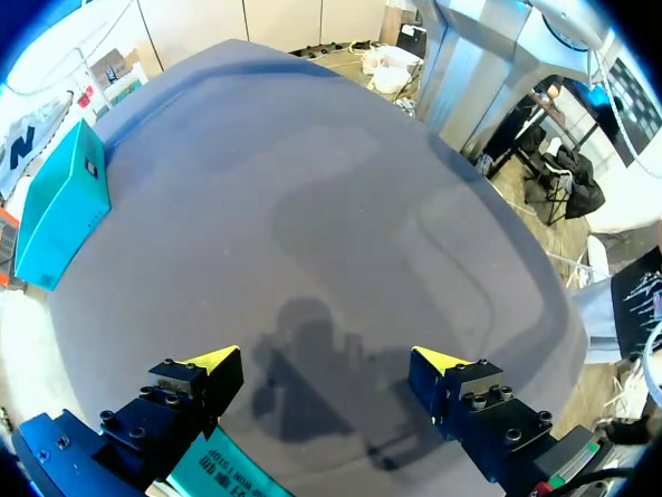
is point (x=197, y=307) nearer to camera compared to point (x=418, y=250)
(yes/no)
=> yes
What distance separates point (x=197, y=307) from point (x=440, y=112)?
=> Taking depth into account, point (x=197, y=307) and point (x=440, y=112) are 33.4 inches apart.
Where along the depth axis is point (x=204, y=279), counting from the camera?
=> The picture puts point (x=204, y=279) at a depth of 11.8 inches.
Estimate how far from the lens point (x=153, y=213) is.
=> The camera sees point (x=153, y=213) at a depth of 13.2 inches.
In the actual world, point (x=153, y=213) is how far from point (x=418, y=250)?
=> As the crow flies, point (x=153, y=213) to point (x=418, y=250) is 17.8 inches.
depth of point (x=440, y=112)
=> The estimated depth of point (x=440, y=112) from the camera is 25.0 inches.
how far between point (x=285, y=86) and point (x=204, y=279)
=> Point (x=285, y=86) and point (x=204, y=279) are 18.9 inches apart.
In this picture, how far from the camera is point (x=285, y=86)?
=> The camera sees point (x=285, y=86) at a depth of 18.6 inches.
